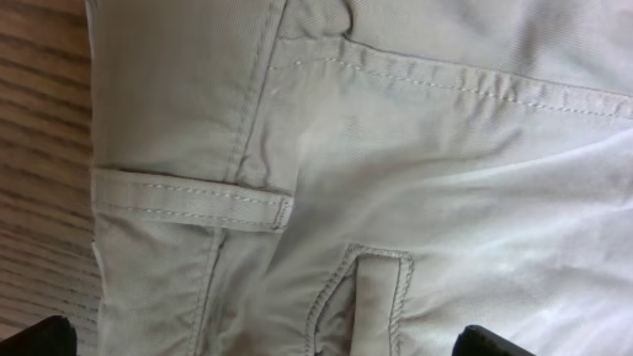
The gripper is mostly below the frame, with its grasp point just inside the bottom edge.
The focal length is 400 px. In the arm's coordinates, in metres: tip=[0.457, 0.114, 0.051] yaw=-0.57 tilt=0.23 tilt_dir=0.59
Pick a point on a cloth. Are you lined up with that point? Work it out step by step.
Cloth: at (377, 134)
Where the gripper would land: (255, 271)
Gap right in the picture ≈ 0.039 m
Gap up in the picture ≈ 0.045 m
Picture right, in the arm's axes = (cos(yaw), sin(yaw)) = (cos(-0.57), sin(-0.57)) = (0.842, -0.540)
Picture up, in the arm's axes = (-sin(yaw), cos(yaw)) = (0.540, 0.842)
Move = gap right · picture right + gap up · picture up = 0.039 · (0.842, -0.540) + 0.045 · (0.540, 0.842) = (0.057, 0.017) m
Target = tip + move = (0.457, 0.114) + (0.057, 0.017) = (0.514, 0.131) m
Distance to move = √(0.057² + 0.017²) = 0.059 m
Lined up (within 0.02 m)? 0.059 ≥ 0.02, so no
